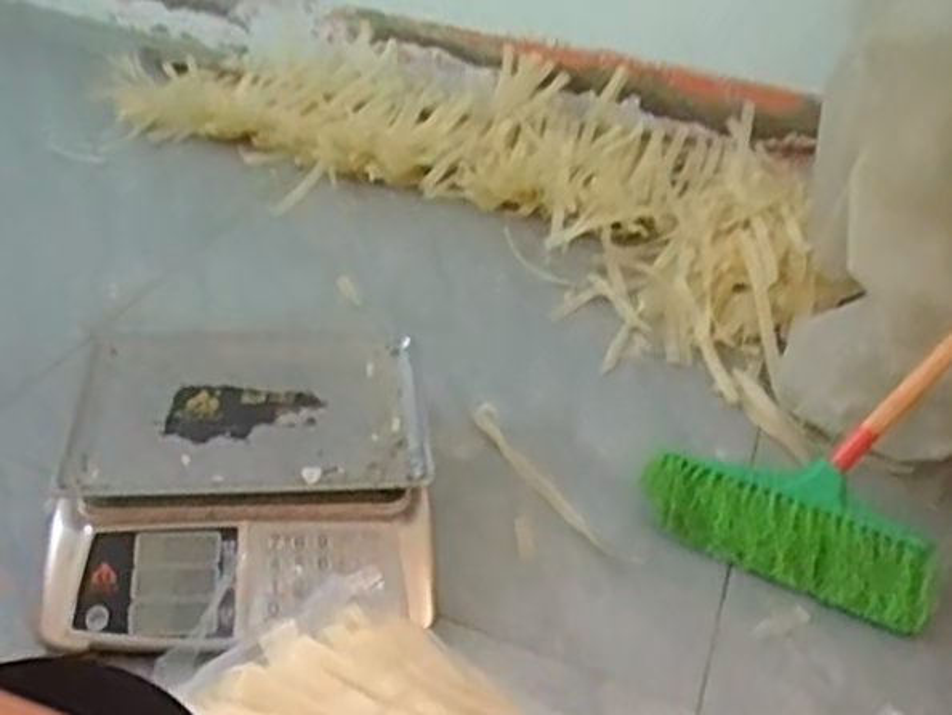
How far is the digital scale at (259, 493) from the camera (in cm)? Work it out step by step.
Edges: (53, 509), (430, 506)
True span ≈ 37.6 cm
Span in the image = √((430 − 53)² + (509 − 506)²) = 377 px
Focal length ≈ 1000 px
Distance = focal length × true span ÷ span in the image = 1000 × 37.6 ÷ 377 = 99.7 cm
